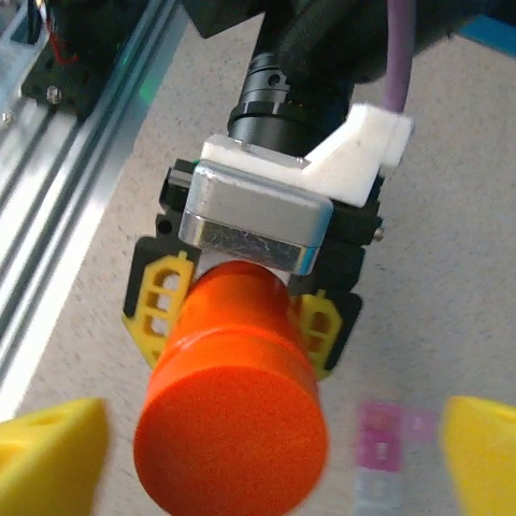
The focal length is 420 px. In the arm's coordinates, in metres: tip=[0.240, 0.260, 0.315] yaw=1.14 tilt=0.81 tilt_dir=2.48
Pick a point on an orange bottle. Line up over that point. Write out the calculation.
Orange bottle: at (231, 440)
Spot straight below the gripper: (268, 417)
Offset right in the picture ≈ -0.007 m
Offset up in the picture ≈ -0.006 m
Picture right, in the arm's axes = (cos(yaw), sin(yaw)) = (cos(1.14), sin(1.14)) = (0.418, 0.909)
Picture up, in the arm's axes = (-sin(yaw), cos(yaw)) = (-0.909, 0.418)
Move = offset right × picture right + offset up × picture up = -0.007 × (0.418, 0.909) + (-0.006) × (-0.909, 0.418) = (0.003, -0.009) m
New position = tip + move = (0.240, 0.260) + (0.003, -0.009) = (0.243, 0.251) m
Length of the move = √(0.003² + (-0.009)²) = 0.009 m
Lined up before moving (within 0.02 m)? 0.009 < 0.02, so yes
